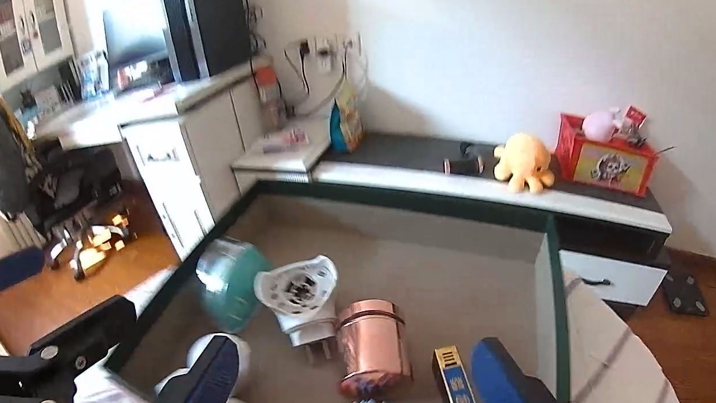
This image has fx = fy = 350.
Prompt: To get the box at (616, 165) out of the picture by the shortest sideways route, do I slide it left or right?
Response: Right.

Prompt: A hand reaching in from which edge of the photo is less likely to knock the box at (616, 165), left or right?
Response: Left.

